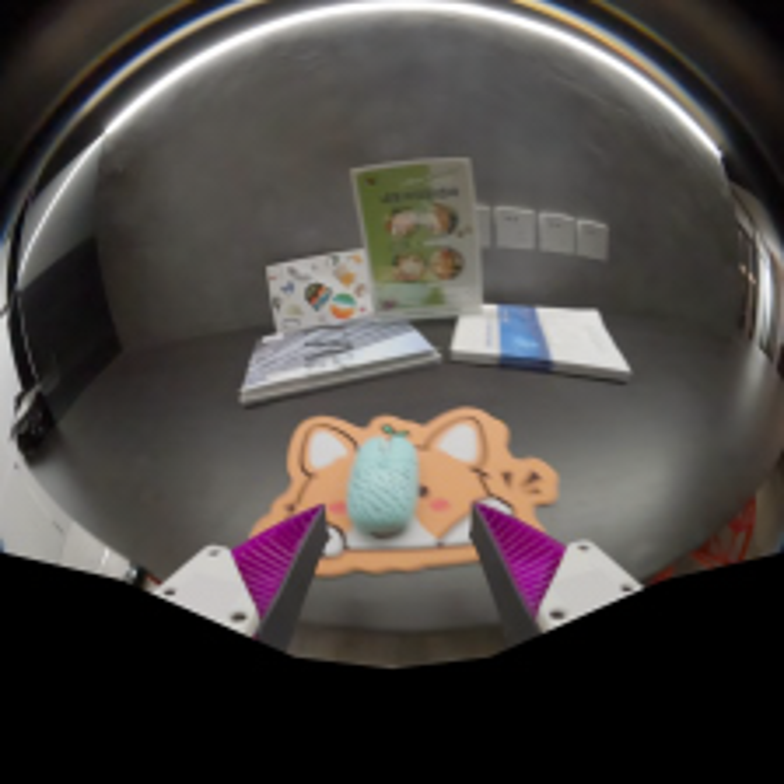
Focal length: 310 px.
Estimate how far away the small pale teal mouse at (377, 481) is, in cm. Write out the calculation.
True span ≈ 5.5 cm
Opposite edges: (351, 481), (418, 481)
Span in pixels = 418 − 351 = 67 px
Depth = focal length × true span ÷ span in pixels = 310 × 5.5 ÷ 67 = 25.4 cm
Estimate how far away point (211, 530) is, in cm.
23.5
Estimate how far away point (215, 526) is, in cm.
23.9
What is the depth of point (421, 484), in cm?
27.2
